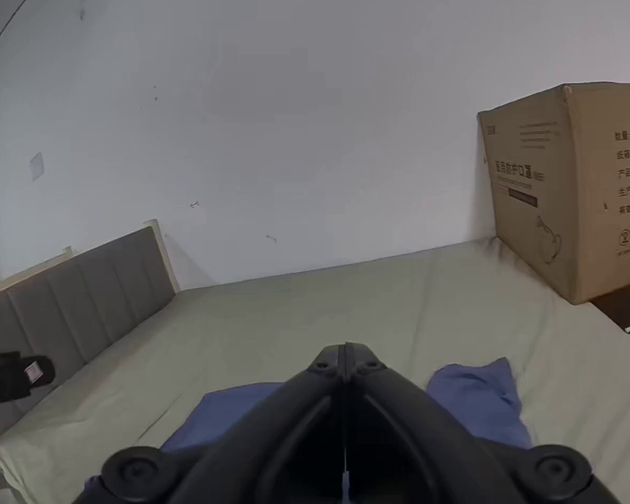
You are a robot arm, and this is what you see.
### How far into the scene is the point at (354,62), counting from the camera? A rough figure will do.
98 centimetres.

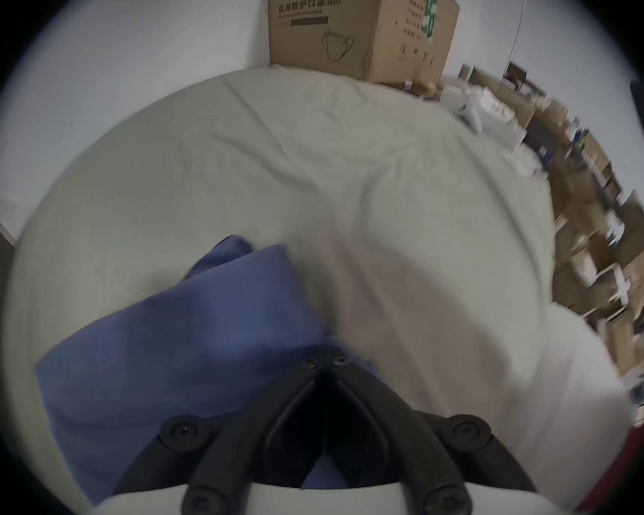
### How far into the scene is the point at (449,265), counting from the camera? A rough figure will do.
15 centimetres.

